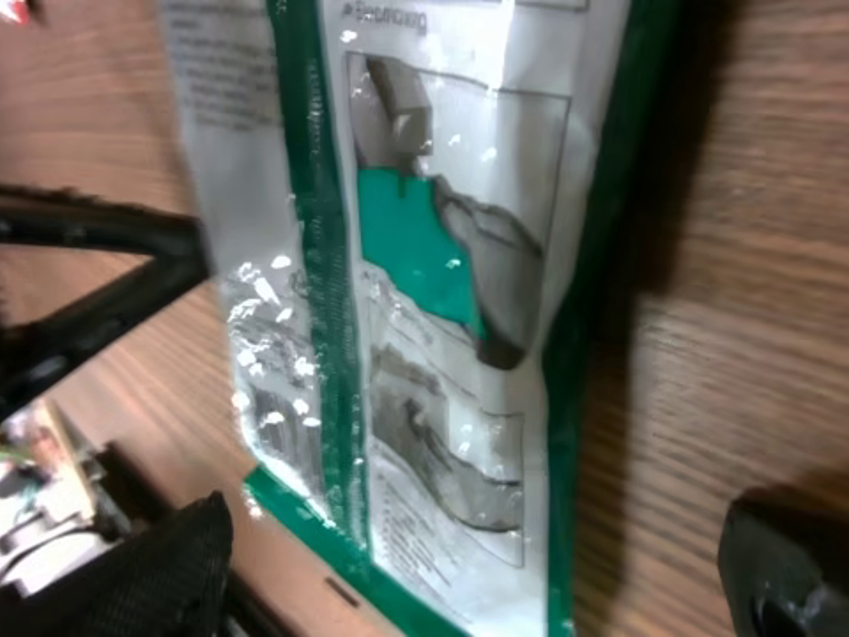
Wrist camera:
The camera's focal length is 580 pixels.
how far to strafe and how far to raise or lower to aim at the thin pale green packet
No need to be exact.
left by 0cm, up by 7cm

